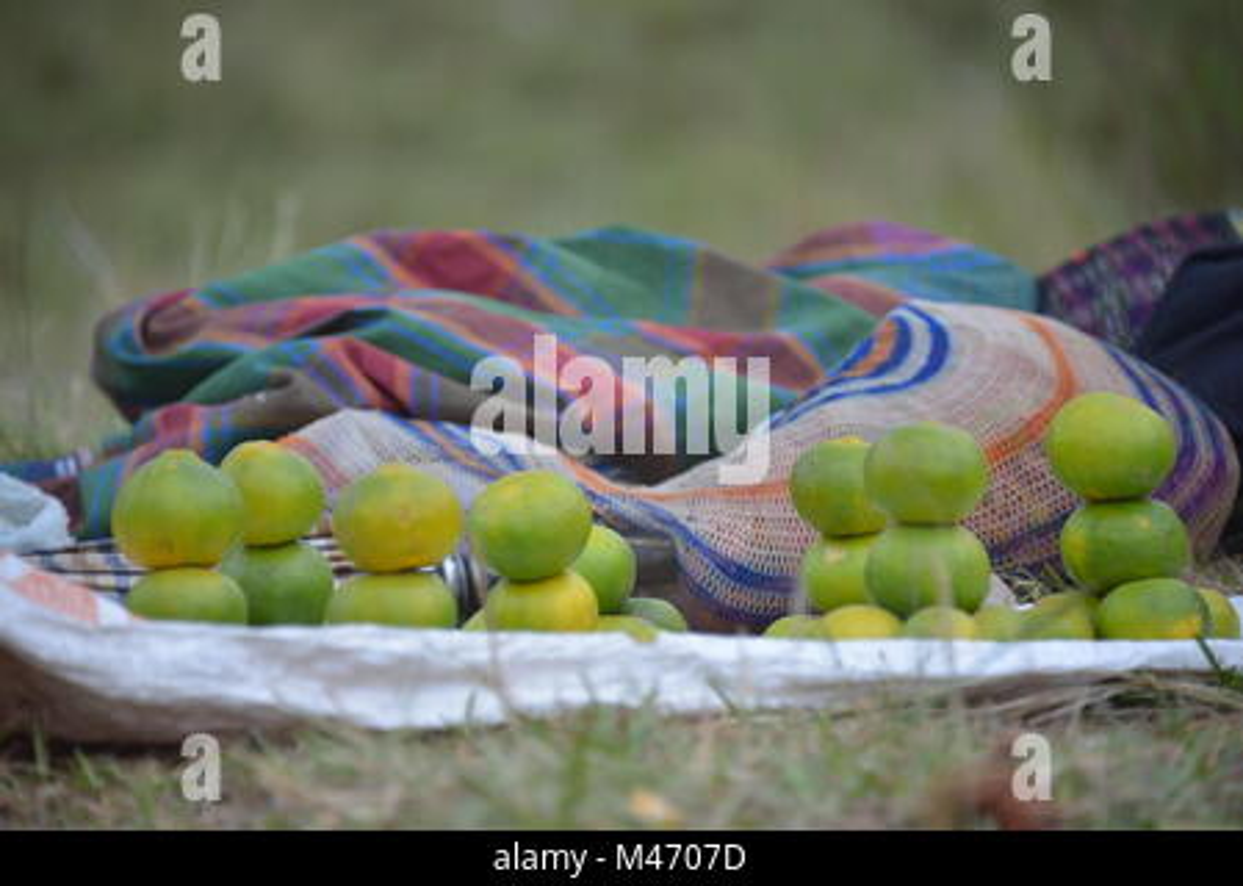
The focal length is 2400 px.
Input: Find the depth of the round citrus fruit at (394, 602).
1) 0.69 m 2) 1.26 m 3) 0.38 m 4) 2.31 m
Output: 2
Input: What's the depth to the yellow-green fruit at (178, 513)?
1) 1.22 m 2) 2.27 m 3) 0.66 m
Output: 1
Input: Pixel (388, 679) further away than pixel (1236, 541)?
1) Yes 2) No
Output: 2
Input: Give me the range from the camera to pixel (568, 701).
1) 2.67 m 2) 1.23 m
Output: 2
